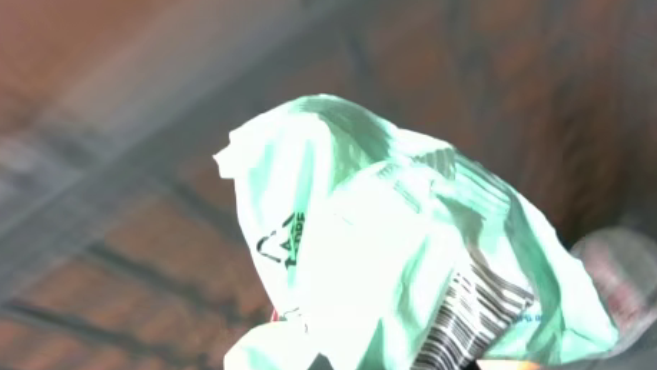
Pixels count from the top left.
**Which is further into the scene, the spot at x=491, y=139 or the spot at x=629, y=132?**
the spot at x=629, y=132

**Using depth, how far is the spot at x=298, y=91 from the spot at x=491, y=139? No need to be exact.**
4in

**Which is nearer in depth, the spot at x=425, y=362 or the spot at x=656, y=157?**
the spot at x=425, y=362

